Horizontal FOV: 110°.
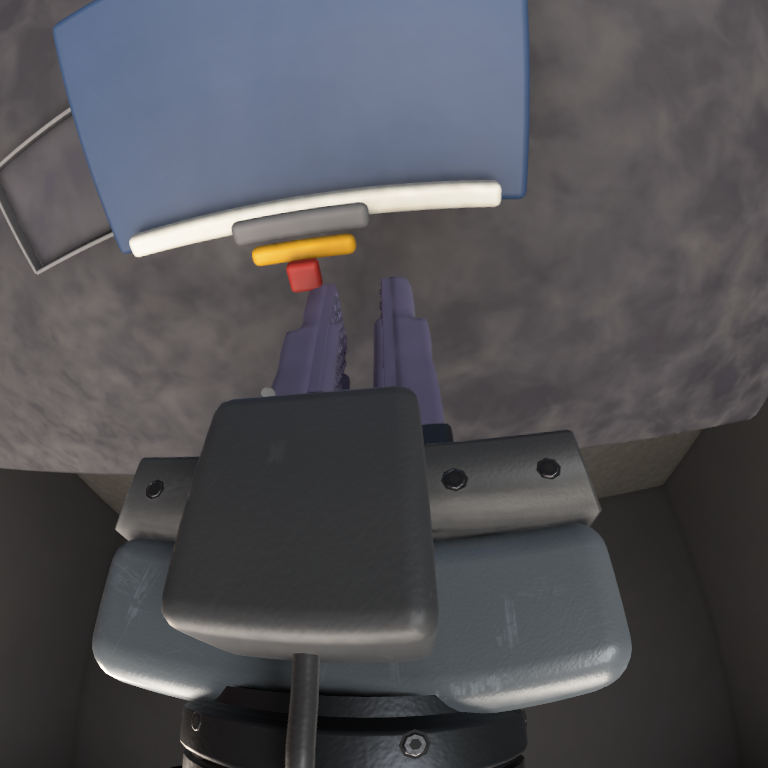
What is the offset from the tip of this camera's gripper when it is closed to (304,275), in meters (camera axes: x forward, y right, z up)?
(-0.016, -0.021, 0.010)

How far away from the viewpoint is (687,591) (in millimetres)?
1475

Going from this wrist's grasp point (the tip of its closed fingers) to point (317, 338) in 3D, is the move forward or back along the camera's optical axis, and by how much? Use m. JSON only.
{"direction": "back", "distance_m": 0.034}

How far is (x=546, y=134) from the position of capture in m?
0.168

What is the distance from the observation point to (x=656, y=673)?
1.227 meters

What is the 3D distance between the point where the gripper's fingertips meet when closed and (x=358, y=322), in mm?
98

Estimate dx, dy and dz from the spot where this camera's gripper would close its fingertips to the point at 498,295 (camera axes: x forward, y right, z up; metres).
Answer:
(0.084, 0.080, 0.026)

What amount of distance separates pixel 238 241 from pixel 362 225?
0.047m

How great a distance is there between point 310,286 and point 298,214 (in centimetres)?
2.7

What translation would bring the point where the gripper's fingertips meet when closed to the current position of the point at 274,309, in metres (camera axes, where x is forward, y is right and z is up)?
(0.088, -0.061, 0.018)

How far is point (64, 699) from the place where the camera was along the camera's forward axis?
44.88 inches

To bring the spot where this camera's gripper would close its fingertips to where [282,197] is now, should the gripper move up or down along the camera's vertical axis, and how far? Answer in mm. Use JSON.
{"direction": "up", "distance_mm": 41}

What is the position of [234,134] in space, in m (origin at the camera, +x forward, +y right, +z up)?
(0.117, -0.053, 0.089)

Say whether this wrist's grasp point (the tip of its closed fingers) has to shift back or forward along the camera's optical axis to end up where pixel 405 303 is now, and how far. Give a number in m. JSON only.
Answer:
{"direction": "back", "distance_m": 0.025}

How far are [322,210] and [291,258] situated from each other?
0.071ft

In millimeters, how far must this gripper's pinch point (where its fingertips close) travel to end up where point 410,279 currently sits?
86

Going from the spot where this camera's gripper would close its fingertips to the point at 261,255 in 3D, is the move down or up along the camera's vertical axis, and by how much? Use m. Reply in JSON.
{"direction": "up", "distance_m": 0.019}

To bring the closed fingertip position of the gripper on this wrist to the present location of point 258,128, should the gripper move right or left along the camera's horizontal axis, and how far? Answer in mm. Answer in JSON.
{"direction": "left", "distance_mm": 36}

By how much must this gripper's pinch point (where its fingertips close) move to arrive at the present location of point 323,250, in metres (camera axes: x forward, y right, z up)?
(-0.017, -0.014, 0.019)

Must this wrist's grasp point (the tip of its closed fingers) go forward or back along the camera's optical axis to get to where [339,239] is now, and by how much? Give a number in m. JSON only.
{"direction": "back", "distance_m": 0.019}
